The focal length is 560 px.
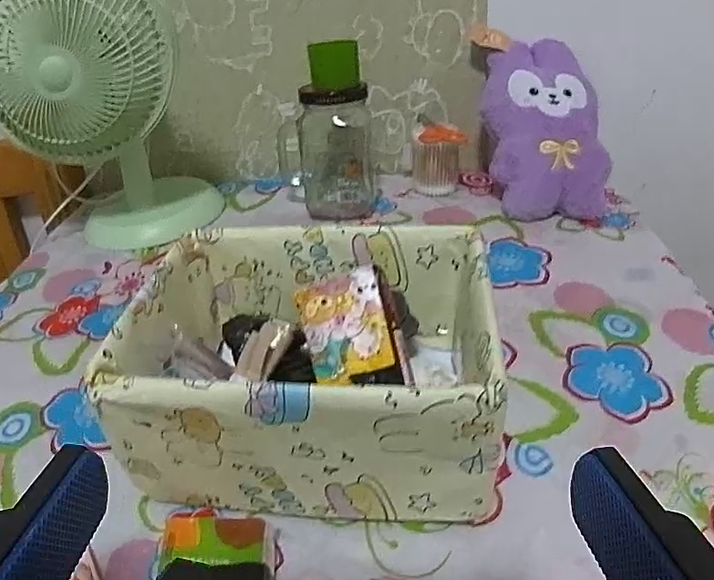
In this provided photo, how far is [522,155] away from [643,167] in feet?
0.847

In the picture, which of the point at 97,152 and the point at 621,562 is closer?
the point at 621,562

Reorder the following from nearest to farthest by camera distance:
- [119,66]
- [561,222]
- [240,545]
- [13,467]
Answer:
1. [240,545]
2. [13,467]
3. [119,66]
4. [561,222]

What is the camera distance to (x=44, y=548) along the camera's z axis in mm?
79

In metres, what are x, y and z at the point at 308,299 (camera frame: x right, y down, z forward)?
(-0.027, 0.005, 0.315)

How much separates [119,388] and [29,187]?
62.8 cm

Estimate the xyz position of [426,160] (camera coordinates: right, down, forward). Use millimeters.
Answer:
(80, -148, 631)

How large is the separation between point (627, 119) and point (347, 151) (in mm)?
392

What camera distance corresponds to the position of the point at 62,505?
0.286ft

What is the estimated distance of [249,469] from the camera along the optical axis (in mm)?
260

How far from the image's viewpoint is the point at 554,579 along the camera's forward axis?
24.2 cm

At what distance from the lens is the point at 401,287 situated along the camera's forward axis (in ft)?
1.205

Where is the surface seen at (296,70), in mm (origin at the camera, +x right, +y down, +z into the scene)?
(-74, -273, 660)

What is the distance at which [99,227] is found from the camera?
60.2 cm

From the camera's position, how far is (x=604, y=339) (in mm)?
401

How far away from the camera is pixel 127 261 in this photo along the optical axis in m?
0.548

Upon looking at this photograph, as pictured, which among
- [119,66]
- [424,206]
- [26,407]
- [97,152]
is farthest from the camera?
[424,206]

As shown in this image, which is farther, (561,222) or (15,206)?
(15,206)

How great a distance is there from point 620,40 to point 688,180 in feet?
0.754

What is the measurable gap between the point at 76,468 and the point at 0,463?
304mm

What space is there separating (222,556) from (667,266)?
46.5 cm

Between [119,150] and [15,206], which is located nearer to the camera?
[119,150]

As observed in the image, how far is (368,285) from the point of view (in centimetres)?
30.8
